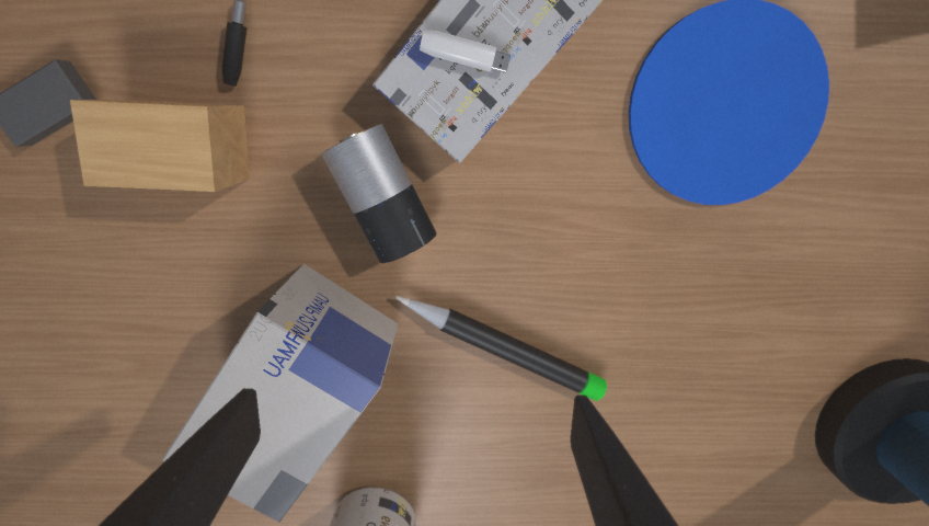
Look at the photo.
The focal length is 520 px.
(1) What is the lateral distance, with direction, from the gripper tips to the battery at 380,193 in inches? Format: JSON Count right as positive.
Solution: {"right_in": -1.0}
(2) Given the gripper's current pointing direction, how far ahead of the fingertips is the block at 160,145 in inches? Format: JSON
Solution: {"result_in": 4.5}
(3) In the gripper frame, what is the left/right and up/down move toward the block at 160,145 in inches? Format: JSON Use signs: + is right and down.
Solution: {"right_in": -4.7, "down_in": -2.4}
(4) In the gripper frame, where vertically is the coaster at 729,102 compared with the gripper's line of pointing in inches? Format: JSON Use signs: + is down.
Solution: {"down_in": -3.1}
